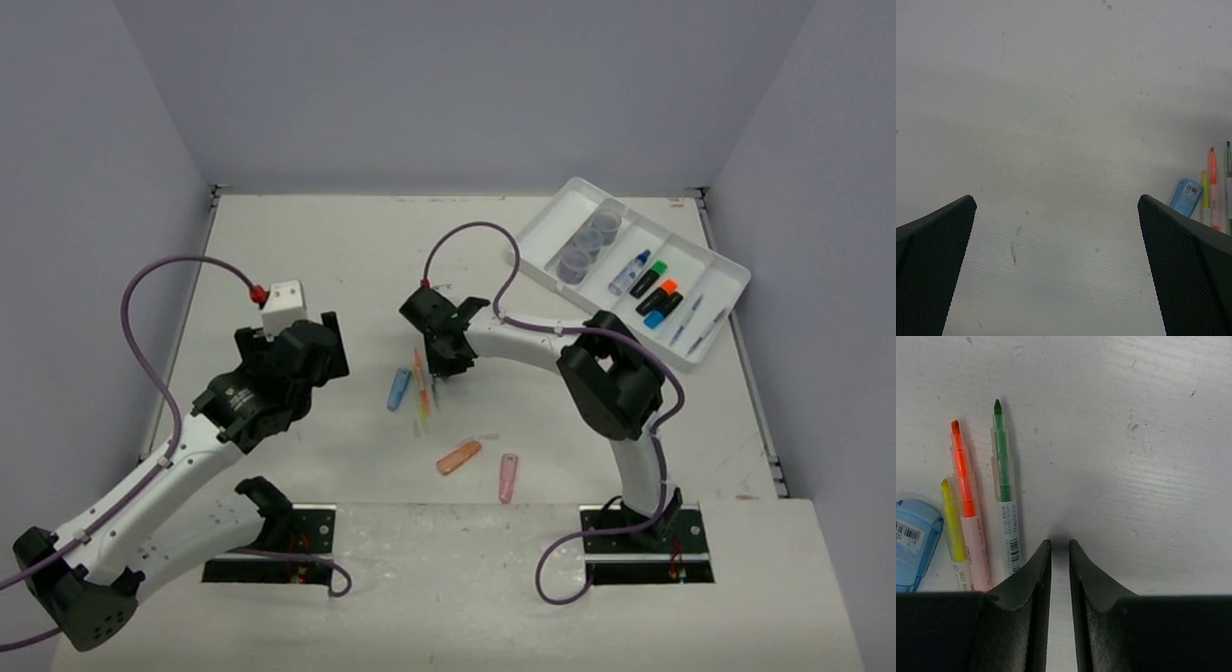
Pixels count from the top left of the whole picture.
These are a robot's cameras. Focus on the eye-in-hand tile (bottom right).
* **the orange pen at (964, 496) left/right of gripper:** left
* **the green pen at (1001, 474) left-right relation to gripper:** left
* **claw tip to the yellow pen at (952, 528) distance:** 5.6cm
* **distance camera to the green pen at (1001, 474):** 13.0cm
